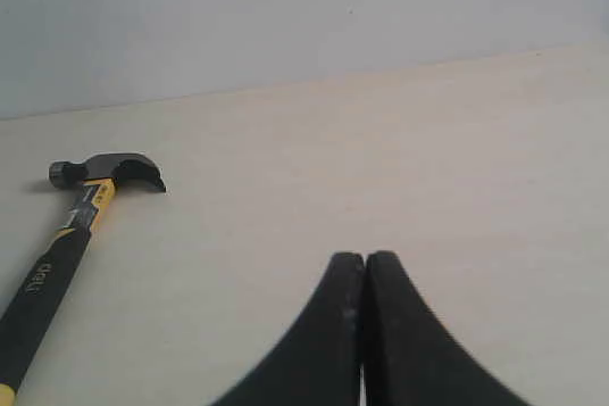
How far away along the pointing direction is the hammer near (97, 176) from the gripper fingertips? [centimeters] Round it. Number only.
36
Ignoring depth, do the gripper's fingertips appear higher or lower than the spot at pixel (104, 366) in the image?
higher
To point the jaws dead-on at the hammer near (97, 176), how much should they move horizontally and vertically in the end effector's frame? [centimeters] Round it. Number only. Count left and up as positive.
[+23, -13]
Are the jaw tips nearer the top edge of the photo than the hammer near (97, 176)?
no
